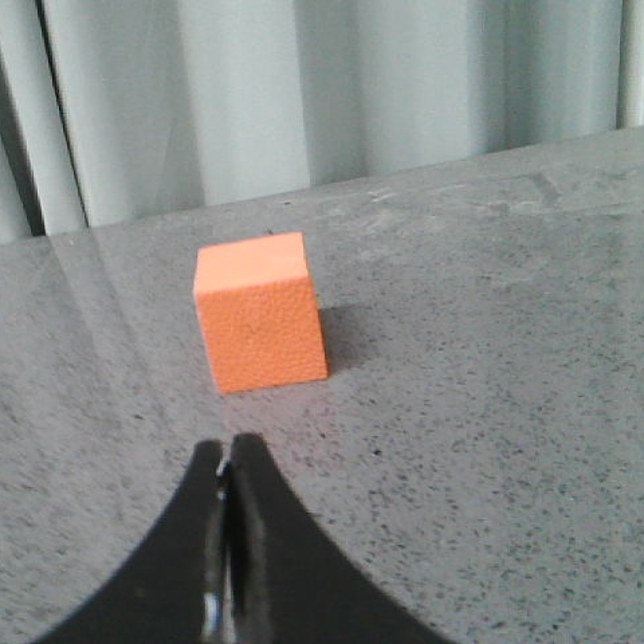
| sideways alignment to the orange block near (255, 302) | 1.0 cm to the right. |
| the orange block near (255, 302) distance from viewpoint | 32.7 cm. |
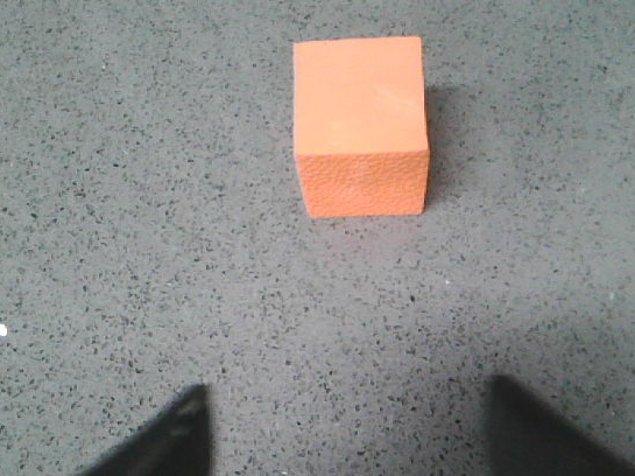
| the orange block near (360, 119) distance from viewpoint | 25.2 cm. |
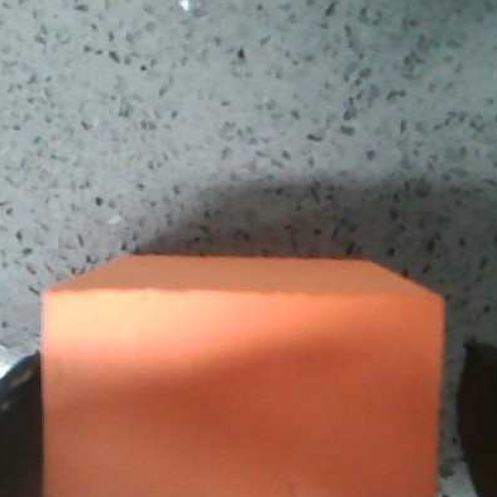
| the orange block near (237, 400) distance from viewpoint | 9.2 cm. |
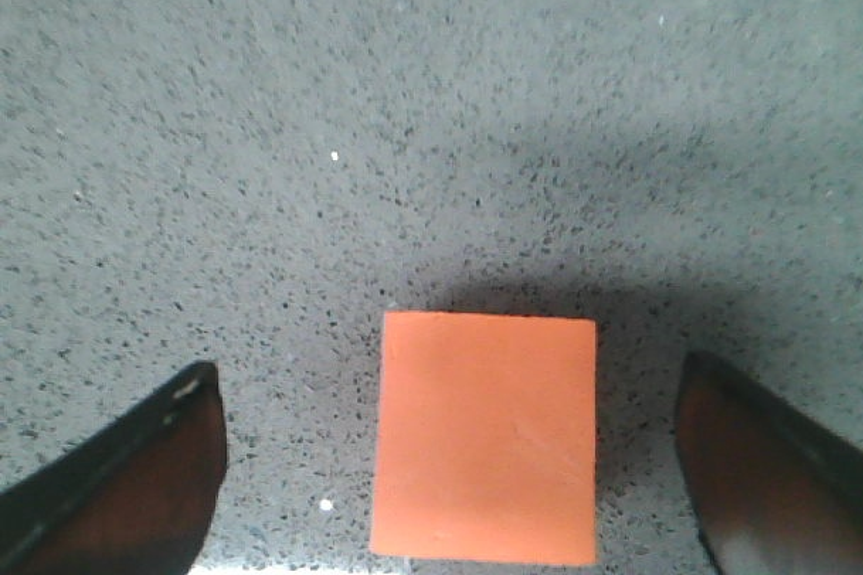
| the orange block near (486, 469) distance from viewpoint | 18.3 cm. |
